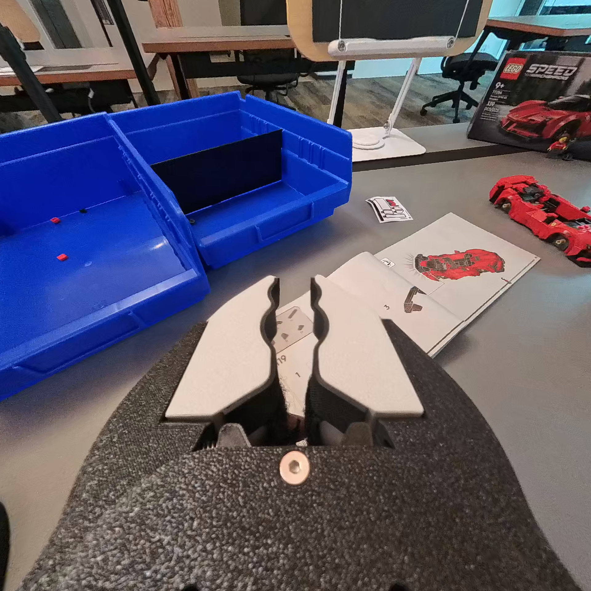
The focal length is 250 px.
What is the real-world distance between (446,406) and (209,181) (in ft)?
1.245

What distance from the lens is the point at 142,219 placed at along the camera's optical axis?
350mm

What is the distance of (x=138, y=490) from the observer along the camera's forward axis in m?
0.047

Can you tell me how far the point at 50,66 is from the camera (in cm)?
121.6

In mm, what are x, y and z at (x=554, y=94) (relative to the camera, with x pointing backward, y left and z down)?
(-460, -480, -372)

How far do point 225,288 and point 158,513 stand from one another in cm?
24.7

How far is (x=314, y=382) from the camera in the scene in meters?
0.075

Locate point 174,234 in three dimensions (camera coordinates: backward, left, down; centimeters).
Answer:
(-23.7, 11.5, -5.9)

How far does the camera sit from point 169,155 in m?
0.417

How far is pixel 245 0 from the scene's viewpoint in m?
2.043

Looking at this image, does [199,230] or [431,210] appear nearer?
[199,230]

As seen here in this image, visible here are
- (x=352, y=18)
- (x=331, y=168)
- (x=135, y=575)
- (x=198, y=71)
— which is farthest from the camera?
(x=198, y=71)

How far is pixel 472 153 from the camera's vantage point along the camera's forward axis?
20.30 inches

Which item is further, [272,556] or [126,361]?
[126,361]

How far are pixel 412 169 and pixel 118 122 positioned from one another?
19.31 inches

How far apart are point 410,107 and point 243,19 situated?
1.999m

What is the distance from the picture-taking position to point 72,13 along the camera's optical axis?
3.315 meters

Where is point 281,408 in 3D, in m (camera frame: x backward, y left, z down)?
(-0.196, 0.011, 0.089)

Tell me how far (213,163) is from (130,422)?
13.97 inches

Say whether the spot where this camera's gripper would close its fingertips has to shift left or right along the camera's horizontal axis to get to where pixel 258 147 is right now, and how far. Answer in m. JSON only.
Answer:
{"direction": "left", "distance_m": 0.054}

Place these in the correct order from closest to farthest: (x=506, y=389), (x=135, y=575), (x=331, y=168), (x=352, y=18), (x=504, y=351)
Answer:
(x=135, y=575) < (x=506, y=389) < (x=504, y=351) < (x=331, y=168) < (x=352, y=18)

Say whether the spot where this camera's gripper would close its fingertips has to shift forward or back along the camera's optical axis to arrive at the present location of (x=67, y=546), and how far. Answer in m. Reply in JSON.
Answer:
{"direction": "back", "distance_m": 0.101}

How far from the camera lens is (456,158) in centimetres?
49.9

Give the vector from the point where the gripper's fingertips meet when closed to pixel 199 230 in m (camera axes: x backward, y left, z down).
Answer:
(-0.195, 0.131, -0.081)

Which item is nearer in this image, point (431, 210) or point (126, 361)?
point (126, 361)

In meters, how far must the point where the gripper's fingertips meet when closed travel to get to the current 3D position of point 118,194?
0.389

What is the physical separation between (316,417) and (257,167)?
355 millimetres
